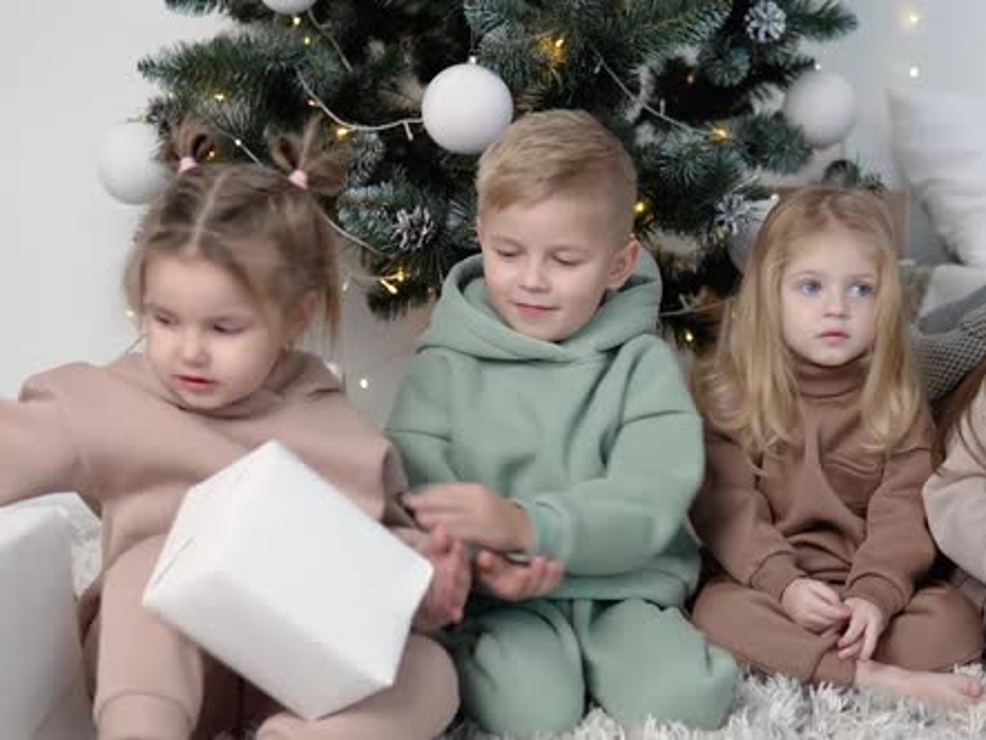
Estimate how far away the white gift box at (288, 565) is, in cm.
97.2
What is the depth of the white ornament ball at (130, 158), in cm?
176.9
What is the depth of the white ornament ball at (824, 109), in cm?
187.9
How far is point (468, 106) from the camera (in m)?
1.55
